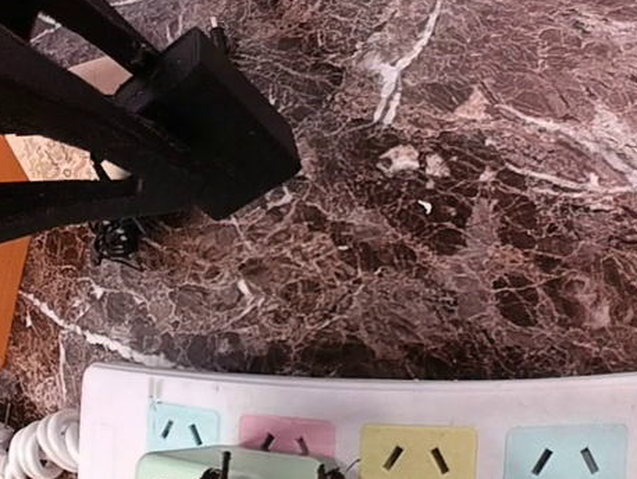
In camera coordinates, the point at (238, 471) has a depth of 0.089 m.
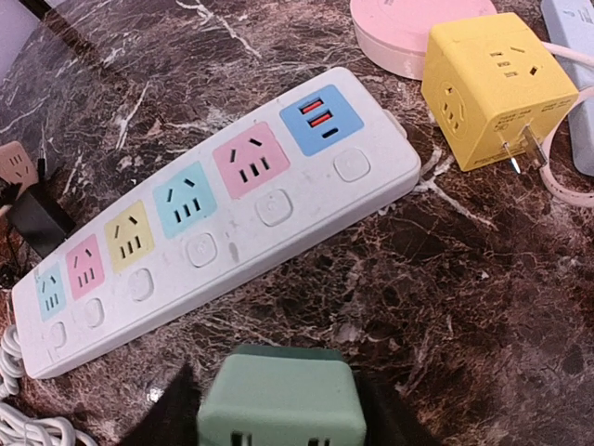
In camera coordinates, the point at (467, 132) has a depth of 0.133 m.
